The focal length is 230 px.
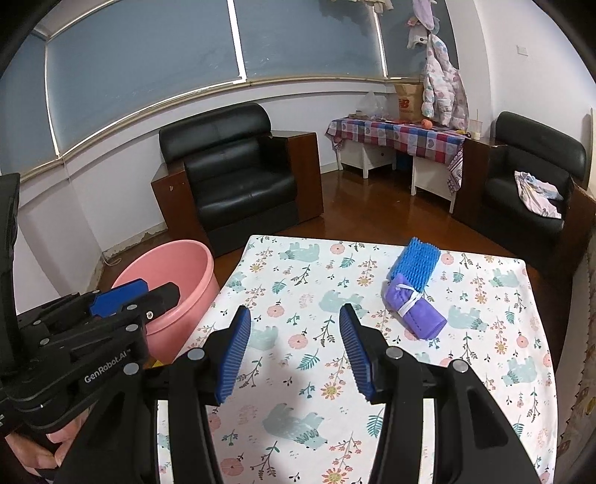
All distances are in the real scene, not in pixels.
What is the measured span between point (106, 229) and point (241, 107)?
1.466 m

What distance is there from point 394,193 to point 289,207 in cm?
90.4

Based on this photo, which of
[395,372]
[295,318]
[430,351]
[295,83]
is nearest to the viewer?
[395,372]

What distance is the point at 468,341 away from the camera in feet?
0.686

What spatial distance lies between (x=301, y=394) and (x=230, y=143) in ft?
5.188

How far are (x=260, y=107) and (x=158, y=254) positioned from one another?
1.512 meters

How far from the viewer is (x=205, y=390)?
63 mm

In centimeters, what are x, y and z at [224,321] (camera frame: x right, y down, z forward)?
(-9.9, 9.5, 29.7)

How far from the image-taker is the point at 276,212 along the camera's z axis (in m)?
1.287

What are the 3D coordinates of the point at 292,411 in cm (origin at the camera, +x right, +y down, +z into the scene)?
(-0.5, 16.1, 19.3)

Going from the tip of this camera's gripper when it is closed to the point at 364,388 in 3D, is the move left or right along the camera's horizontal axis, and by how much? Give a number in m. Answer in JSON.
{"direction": "right", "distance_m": 0.023}

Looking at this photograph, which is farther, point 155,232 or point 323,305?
point 155,232

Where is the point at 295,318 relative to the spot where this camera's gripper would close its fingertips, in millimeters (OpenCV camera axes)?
(-3, 49, 162)

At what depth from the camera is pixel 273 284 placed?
0.344m

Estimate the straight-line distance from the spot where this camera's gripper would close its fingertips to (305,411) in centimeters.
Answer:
13.8

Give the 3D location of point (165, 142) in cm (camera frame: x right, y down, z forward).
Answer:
(-88.7, -75.0, 123.5)

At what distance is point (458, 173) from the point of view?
1056 millimetres

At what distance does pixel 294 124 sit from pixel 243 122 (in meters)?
0.548

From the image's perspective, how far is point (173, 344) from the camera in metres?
0.285

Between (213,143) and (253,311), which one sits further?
(213,143)

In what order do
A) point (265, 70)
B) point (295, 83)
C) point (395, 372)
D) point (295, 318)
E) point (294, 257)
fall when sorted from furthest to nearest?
point (295, 83), point (265, 70), point (294, 257), point (295, 318), point (395, 372)

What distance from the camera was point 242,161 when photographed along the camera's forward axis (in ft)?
4.714

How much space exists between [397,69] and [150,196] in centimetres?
268.0

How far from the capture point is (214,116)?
1.347 meters

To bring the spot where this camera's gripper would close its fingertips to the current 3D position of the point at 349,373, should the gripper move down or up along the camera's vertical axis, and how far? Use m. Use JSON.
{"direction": "down", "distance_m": 0.094}

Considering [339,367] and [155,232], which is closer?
[339,367]

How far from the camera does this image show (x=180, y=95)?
122.0cm
